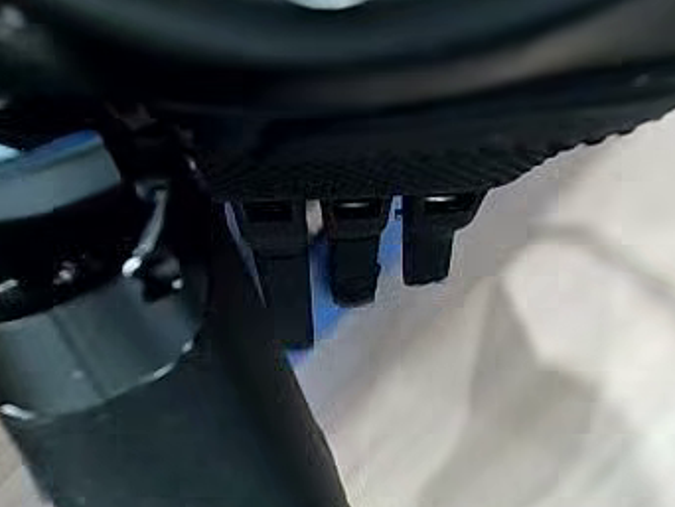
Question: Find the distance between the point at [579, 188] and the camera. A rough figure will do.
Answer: about 24cm

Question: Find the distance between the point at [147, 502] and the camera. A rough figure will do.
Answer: about 6cm

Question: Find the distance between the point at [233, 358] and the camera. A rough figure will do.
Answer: about 6cm

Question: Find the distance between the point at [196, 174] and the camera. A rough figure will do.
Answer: about 6cm

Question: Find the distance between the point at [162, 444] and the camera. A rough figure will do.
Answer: about 6cm

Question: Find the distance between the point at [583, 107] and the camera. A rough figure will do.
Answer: about 6cm

